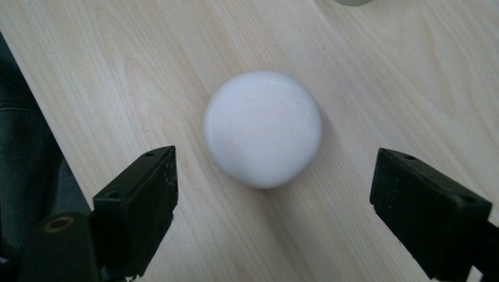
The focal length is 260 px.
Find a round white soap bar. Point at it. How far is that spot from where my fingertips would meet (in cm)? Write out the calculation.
Where the fingertips would meet: at (269, 155), depth ≈ 11.2 cm
Round white soap bar: at (263, 127), depth ≈ 13.1 cm
Ahead = object depth - fingertip depth = 13.1 - 11.2 = 1.9 cm
Right of the fingertips ≈ -0.2 cm
Down from the fingertips ≈ -1.3 cm
Total distance = √(ahead² + right² + down²) = √(1.9² + (-0.2)² + (-1.3)²) = 2.3 cm
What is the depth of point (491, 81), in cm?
16.6
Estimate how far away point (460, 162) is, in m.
0.162
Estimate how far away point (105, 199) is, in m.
0.062
